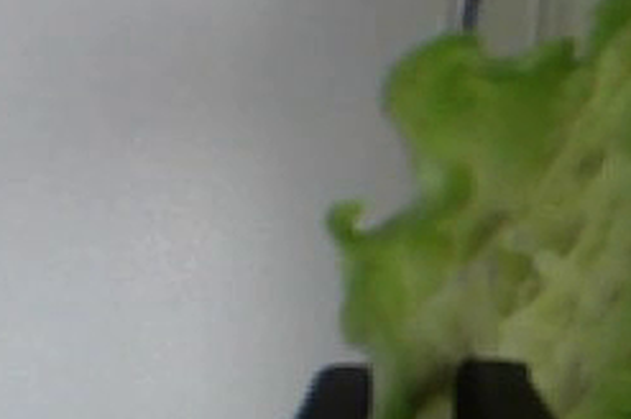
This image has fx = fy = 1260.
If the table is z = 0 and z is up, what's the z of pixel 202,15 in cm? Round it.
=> Approx. 0 centimeters.
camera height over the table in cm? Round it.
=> Approx. 17 centimeters.
